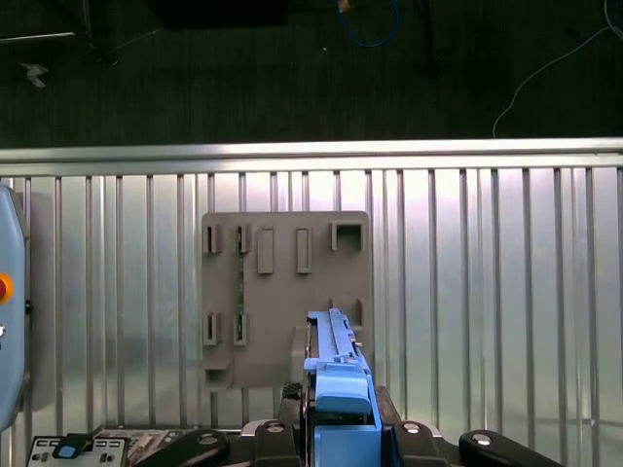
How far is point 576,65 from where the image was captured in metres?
1.299

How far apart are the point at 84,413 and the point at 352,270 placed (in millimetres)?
385

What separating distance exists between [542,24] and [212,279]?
1.456m

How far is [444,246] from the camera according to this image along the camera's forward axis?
48.3cm

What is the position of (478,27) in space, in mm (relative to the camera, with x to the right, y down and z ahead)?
(567, -717, 1297)

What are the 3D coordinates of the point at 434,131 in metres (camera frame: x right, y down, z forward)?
(0.413, -0.359, 1.291)

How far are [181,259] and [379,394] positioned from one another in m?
0.397

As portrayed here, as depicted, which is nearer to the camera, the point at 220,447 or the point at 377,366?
the point at 220,447

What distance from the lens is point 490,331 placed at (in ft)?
1.582

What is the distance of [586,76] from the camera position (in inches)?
51.13

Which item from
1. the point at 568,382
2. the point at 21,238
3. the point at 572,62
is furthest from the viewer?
the point at 572,62

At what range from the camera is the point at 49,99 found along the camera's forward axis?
131.4cm

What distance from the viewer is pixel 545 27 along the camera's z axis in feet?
4.266

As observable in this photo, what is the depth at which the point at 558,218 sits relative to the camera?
0.483m

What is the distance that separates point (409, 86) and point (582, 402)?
3.566ft

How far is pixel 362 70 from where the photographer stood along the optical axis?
1.296 meters

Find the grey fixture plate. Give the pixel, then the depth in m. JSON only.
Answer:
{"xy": [282, 282], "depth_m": 0.472}

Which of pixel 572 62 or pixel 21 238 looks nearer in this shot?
pixel 21 238
